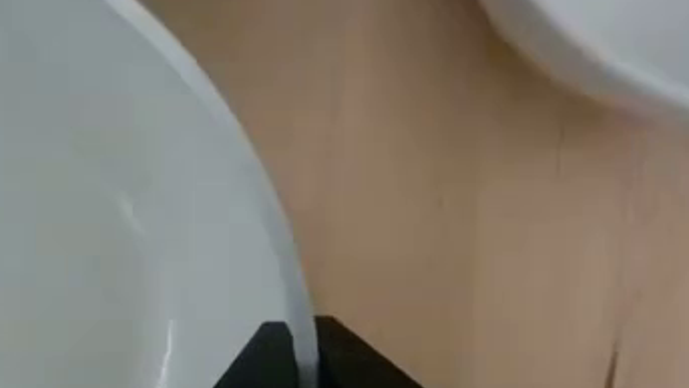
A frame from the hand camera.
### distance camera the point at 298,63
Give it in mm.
225 mm

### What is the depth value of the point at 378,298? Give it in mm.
226 mm

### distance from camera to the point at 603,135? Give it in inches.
9.3 in

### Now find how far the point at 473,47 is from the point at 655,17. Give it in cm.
5.5 cm

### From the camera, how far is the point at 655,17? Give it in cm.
22.6 cm

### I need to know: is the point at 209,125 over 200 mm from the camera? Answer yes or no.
No

